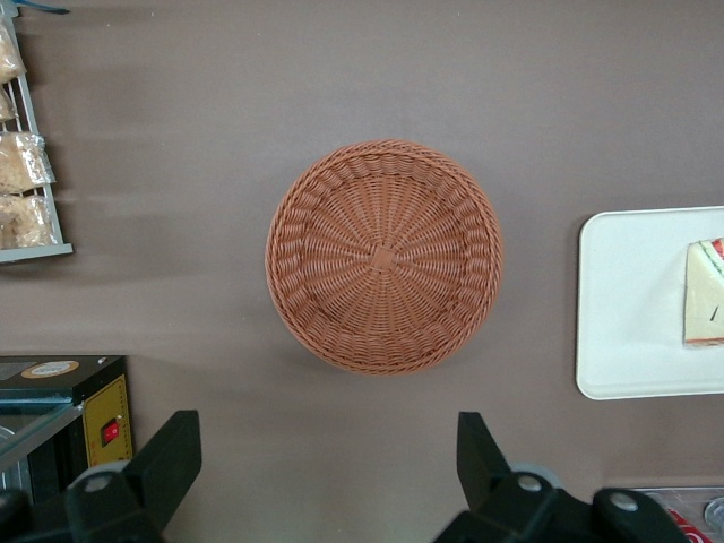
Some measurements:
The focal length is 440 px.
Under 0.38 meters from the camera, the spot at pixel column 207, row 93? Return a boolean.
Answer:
False
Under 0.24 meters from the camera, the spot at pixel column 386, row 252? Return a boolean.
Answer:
False
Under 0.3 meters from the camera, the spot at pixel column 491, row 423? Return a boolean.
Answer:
False
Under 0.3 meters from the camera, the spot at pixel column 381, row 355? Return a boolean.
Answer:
False
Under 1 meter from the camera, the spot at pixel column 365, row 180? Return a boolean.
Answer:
True
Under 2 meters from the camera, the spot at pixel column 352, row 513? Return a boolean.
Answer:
True
